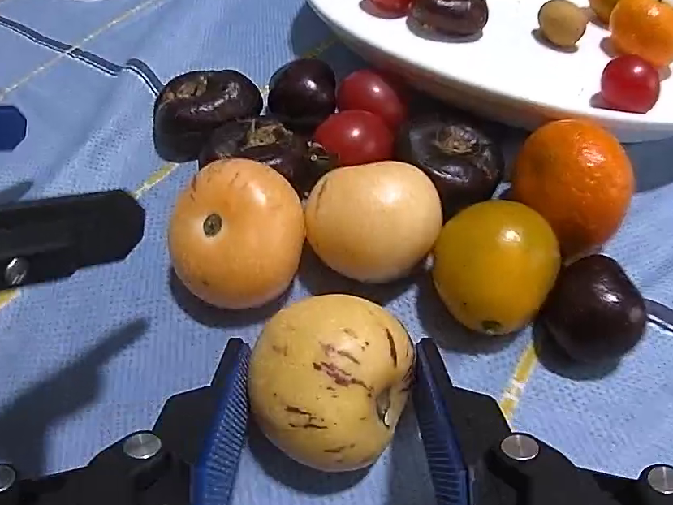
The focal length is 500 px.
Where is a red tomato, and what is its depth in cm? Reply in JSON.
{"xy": [355, 136], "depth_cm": 17.1}
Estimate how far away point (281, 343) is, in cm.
10.8
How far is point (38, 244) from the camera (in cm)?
8.9
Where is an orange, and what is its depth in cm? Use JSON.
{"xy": [571, 173], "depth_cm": 14.2}
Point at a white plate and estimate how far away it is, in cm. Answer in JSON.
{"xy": [540, 74], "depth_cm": 22.8}
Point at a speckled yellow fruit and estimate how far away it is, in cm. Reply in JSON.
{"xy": [332, 360], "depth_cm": 10.2}
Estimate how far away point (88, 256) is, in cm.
10.8
